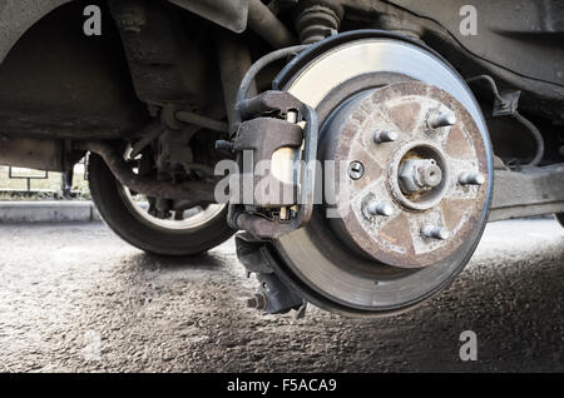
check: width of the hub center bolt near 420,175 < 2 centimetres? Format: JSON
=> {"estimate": false}
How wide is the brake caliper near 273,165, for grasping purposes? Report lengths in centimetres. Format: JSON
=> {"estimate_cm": 8.0}
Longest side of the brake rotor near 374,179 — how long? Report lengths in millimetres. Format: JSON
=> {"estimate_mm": 307}
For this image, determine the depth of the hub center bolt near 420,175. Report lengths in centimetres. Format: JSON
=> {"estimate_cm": 64.2}
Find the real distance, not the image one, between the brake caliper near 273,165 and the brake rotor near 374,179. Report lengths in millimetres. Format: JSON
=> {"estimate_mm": 111}
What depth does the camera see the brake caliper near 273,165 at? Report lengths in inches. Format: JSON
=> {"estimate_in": 24.2}
